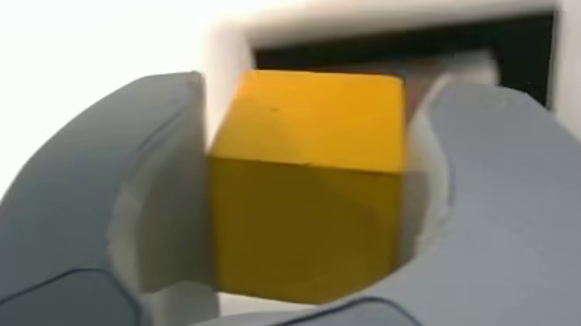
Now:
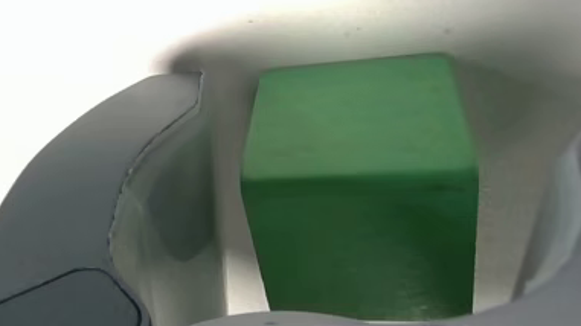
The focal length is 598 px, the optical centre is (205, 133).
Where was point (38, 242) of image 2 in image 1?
on the gripper
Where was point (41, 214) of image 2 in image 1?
on the gripper
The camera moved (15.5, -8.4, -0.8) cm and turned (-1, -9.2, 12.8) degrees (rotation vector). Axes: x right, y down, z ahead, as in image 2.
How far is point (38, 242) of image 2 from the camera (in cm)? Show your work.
Same point in image 1: it moves with the camera, so can't triangulate
Depth by eye ≈ 8.0 cm
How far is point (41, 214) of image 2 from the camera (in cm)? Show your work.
Same point in image 1: it moves with the camera, so can't triangulate
Depth by eye ≈ 8.5 cm
